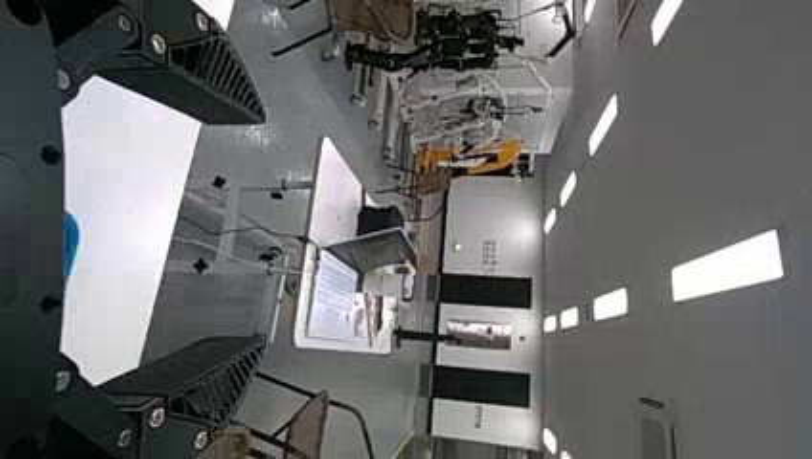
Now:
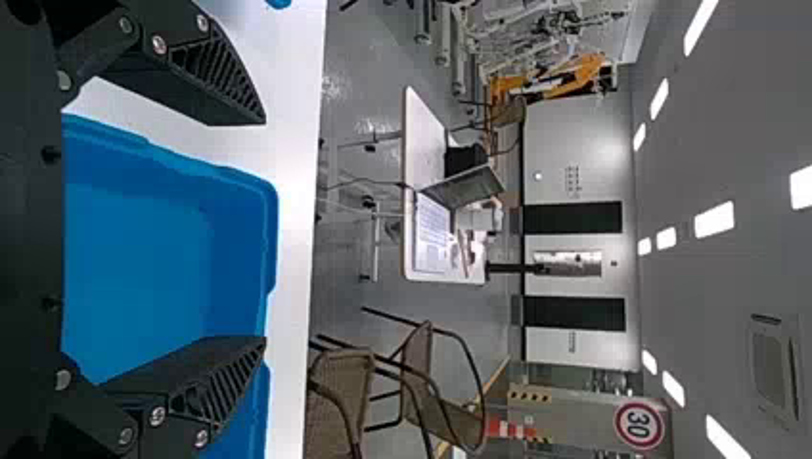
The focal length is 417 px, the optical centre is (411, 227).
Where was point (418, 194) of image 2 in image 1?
[322, 251]
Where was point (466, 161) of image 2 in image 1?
[380, 222]
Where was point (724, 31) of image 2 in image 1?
[621, 139]
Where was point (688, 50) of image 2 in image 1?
[592, 151]
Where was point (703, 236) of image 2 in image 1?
[601, 318]
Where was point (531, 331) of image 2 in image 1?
[438, 404]
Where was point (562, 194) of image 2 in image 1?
[478, 266]
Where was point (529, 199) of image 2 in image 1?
[447, 268]
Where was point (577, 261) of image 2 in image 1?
[488, 333]
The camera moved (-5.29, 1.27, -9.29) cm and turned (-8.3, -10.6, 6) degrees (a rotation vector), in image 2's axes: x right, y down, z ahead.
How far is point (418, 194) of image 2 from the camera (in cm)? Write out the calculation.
In image 1: (322, 251)
Lens distortion: small
Corrected for the turn = (322, 251) rotated by (8.3, 10.6, -6) degrees = (400, 196)
Parallax in x = 400 - 418 = -18 px
Pixels from centre = 400 - 411 = -11 px
Depth = (focal length × move right - pixels from centre × move ahead) / parallax = (417 × (-5.29) - (-11) × (-9.29)) / (-18) = (-2205.93 - 102.19) / (-18) = -2308.12 / (-18) = 128.2 cm
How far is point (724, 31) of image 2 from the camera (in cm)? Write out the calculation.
In image 1: (621, 139)
Lens distortion: small
Corrected for the turn = (621, 139) rotated by (8.3, 10.6, -6) degrees = (727, 27)
Parallax in y = 27 - 31 = -4 px, too small to triangulate
Depth ≈ 419.3 cm
